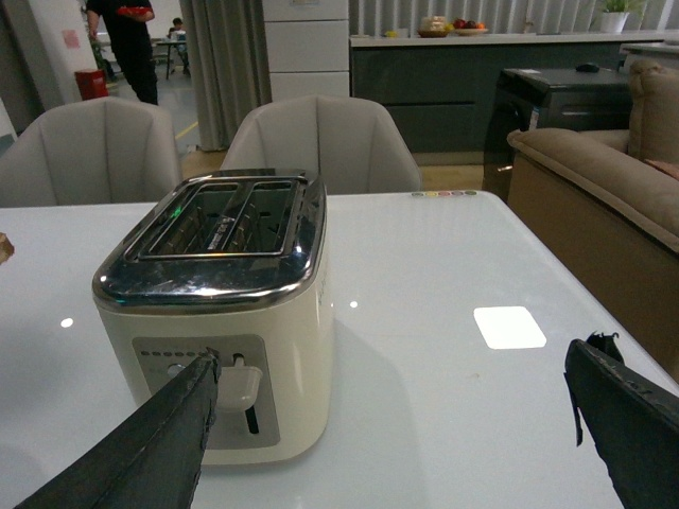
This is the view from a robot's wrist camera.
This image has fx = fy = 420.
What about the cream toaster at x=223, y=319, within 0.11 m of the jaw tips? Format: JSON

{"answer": false}

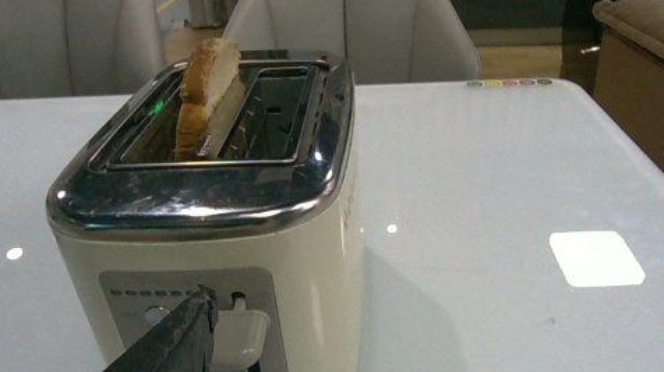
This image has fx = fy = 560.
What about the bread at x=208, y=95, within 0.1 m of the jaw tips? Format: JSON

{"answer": false}

